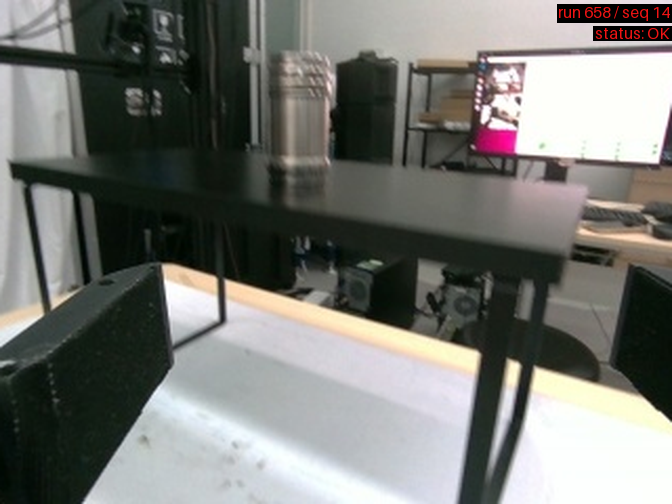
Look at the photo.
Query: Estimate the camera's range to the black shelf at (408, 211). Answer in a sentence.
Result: Relative to the camera, the black shelf at (408, 211) sits at a depth of 0.231 m.
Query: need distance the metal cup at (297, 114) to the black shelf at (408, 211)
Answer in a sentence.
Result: The vector from the metal cup at (297, 114) to the black shelf at (408, 211) has a length of 0.103 m.
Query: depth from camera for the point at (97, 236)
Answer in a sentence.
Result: Measured from the camera, the point at (97, 236) is 1.997 m away.
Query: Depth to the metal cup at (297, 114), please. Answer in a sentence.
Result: The distance between the lens and the metal cup at (297, 114) is 0.284 m.
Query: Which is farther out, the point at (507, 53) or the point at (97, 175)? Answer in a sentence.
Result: Of the point at (507, 53) and the point at (97, 175), the more distant from the viewpoint is the point at (507, 53).
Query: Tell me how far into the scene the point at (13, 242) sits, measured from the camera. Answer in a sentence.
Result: In this image, the depth of the point at (13, 242) is roughly 1.682 m.
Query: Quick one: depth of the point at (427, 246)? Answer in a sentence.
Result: The z-distance from the camera to the point at (427, 246) is 0.197 m.
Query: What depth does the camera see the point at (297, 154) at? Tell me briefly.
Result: The scene depth at the point at (297, 154) is 0.290 m.
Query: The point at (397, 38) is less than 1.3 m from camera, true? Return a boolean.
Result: False
